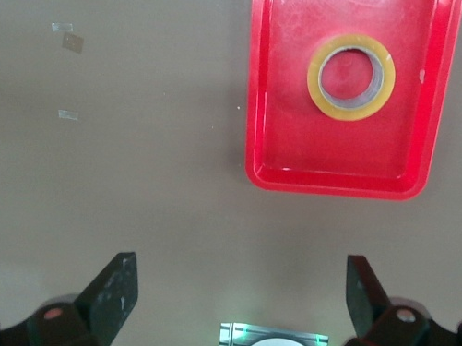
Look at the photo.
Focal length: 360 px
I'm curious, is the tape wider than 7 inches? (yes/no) no
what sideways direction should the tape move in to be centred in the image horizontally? left
